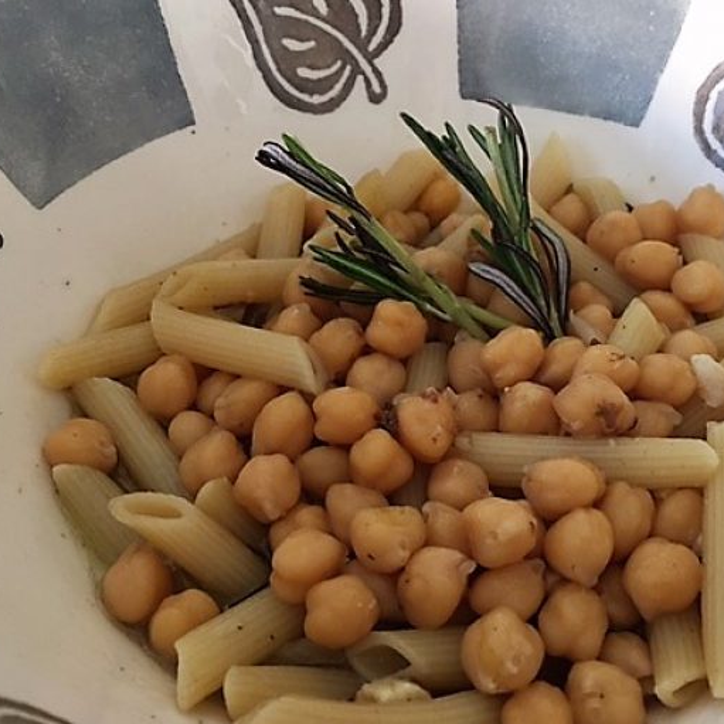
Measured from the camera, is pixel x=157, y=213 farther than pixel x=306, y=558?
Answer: yes
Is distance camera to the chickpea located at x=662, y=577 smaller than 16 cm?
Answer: no
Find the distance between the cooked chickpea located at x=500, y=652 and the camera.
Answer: The cooked chickpea located at x=500, y=652 sits about 31.1 cm away.
